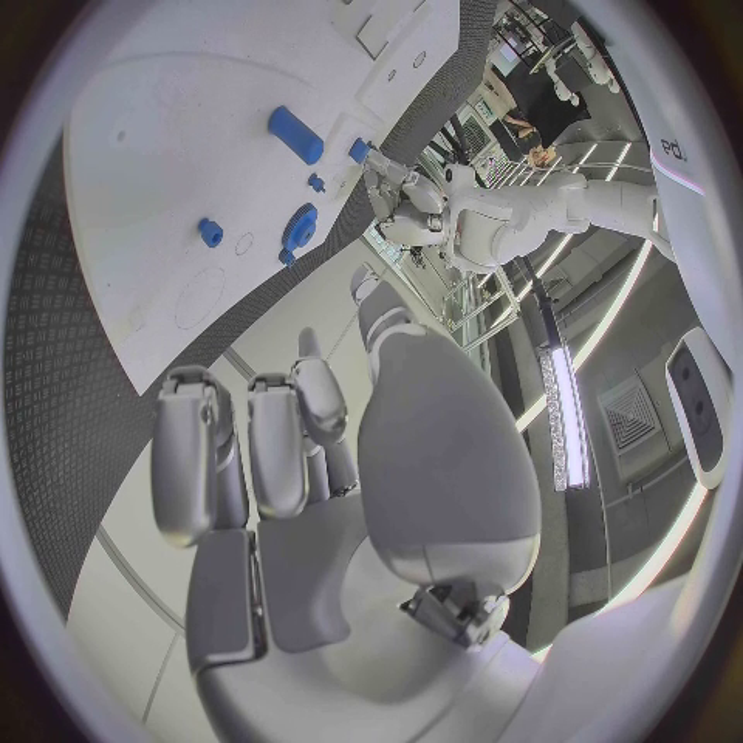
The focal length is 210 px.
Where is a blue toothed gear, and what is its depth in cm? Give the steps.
Location: (302, 225)
Opposite edges: (279, 257), (315, 209)
Size in the image = √((315 − 279)² + (257 − 209)²) = 60 px
True size ≈ 7.6 cm
Distance from the camera = focal length × true size / size in the image = 210 × 7.6 / 60 = 26.6 cm
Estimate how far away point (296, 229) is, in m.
0.24
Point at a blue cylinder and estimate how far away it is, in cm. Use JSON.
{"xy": [209, 231], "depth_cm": 10.2}
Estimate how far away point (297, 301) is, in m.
1.21
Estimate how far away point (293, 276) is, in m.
0.41
